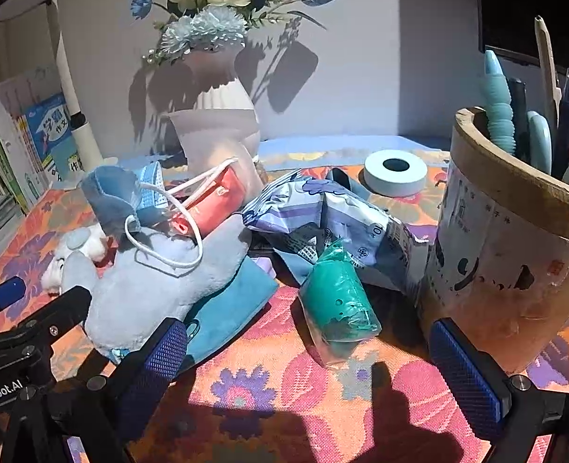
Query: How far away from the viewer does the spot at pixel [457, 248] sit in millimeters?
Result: 107 millimeters
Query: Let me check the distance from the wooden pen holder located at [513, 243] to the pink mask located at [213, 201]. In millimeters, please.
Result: 176 millimeters
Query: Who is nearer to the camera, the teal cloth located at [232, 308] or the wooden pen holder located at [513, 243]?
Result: The wooden pen holder
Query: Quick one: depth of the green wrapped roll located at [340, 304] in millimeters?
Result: 135 millimeters
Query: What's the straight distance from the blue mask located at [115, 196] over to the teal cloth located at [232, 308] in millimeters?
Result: 97 millimeters
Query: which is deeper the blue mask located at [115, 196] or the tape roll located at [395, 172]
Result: The tape roll
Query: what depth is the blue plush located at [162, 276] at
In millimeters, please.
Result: 158 millimeters
